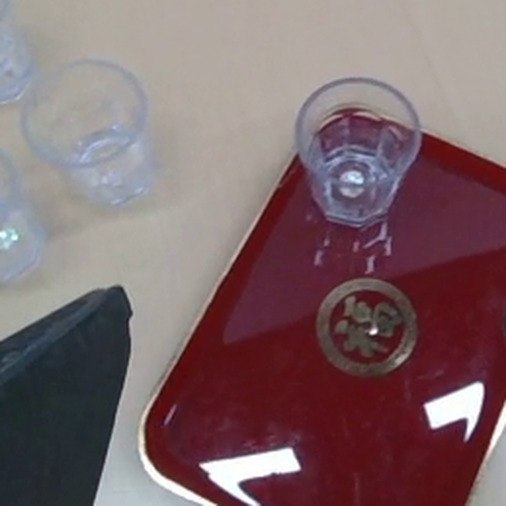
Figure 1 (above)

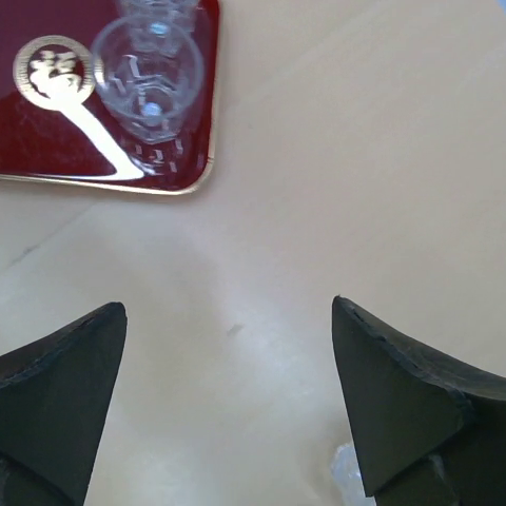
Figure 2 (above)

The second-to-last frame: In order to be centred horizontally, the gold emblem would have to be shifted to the left.
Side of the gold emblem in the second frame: left.
